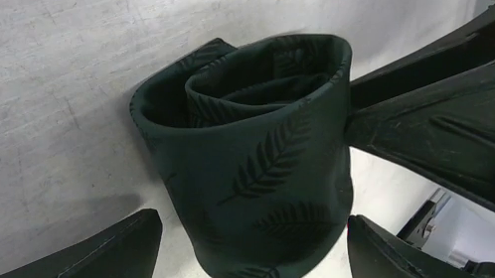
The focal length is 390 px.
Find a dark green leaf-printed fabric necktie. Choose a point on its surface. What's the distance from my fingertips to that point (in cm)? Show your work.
Where the fingertips would meet: pixel (252, 221), depth ≈ 14.9 cm
Dark green leaf-printed fabric necktie: pixel (242, 126), depth ≈ 11.3 cm
Forward = object depth - fingertip depth = 11.3 - 14.9 = -3.6 cm
Right of the fingertips ≈ -0.2 cm
Down from the fingertips ≈ -3.1 cm
Distance = √(forward² + right² + down²) = √((-3.6)² + (-0.2)² + (-3.1)²) = 4.8 cm
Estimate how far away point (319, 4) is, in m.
0.20
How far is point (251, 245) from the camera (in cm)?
13.7
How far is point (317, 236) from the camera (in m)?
0.14
